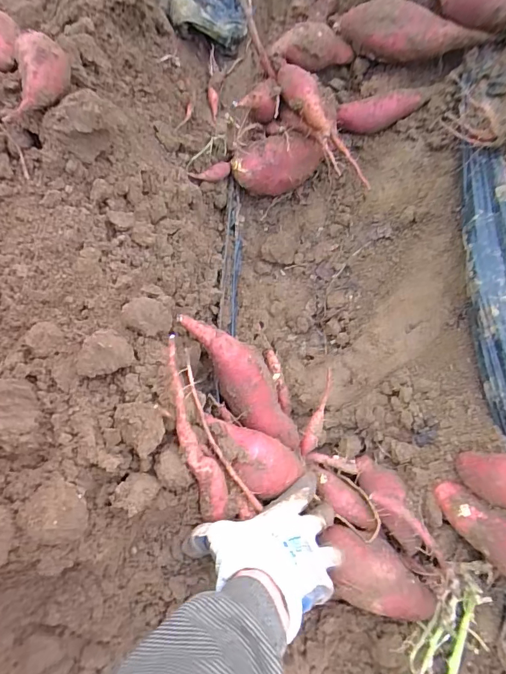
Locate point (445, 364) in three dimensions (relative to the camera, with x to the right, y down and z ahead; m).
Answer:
(0.247, 0.035, 0.542)

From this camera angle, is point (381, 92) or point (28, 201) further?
point (381, 92)

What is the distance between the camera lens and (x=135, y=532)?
1.341ft

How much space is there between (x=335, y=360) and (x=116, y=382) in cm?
32.2

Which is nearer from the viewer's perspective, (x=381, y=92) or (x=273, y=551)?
(x=273, y=551)

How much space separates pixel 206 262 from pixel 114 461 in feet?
0.941

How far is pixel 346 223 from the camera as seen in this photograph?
68.3cm

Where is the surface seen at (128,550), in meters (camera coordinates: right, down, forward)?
(-0.119, 0.204, 0.404)

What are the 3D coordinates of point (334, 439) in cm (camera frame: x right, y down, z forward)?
(10.6, 13.3, 54.5)

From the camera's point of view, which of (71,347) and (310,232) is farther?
(310,232)

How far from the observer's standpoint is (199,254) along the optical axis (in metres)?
0.555

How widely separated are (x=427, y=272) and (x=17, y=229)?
0.531 m

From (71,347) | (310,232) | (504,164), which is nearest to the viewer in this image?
(71,347)

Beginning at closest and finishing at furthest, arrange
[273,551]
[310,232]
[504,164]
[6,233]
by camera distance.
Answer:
[273,551] < [6,233] < [504,164] < [310,232]

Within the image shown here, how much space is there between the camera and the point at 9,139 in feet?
1.494

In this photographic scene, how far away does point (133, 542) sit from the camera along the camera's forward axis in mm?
407

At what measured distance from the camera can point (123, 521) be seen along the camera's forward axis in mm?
389

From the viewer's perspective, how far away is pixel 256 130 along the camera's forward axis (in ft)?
2.095

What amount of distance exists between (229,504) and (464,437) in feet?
0.899

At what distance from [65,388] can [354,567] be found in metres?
0.347

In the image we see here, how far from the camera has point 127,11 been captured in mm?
559

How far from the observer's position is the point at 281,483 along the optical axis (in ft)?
1.407

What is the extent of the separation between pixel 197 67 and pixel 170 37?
55mm
